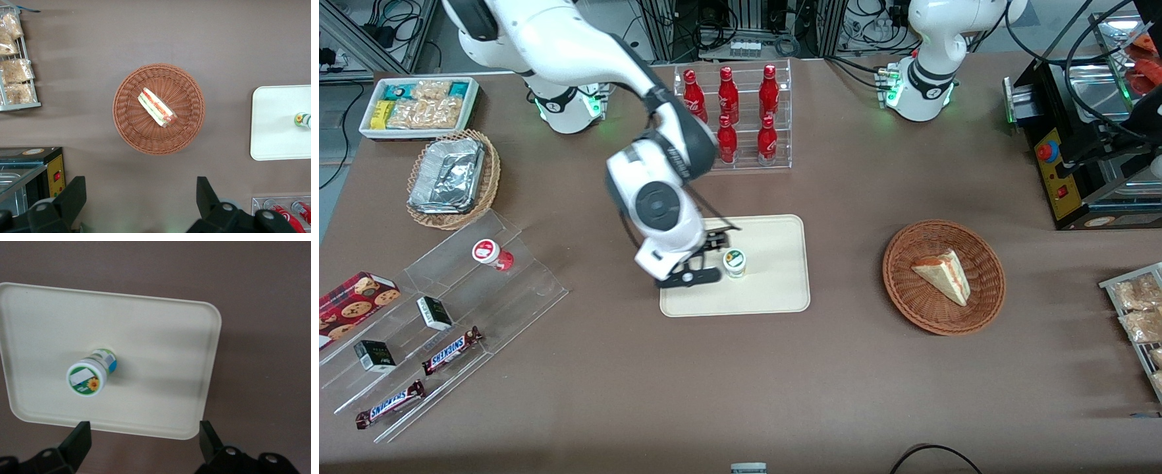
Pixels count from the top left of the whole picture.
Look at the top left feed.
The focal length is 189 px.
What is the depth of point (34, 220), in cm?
8.7
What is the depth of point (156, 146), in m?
0.61
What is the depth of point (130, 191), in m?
0.67
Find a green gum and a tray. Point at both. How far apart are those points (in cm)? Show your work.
Green gum: at (303, 120), depth ≈ 60.6 cm
Tray: at (274, 122), depth ≈ 64.4 cm
Gap across the image ≈ 6.9 cm
Depth gap = 64.4 - 60.6 = 3.8 cm
Distance = sqrt(gap across the image^2 + depth gap^2) = sqrt(6.9^2 + 3.8^2) = 7.9 cm
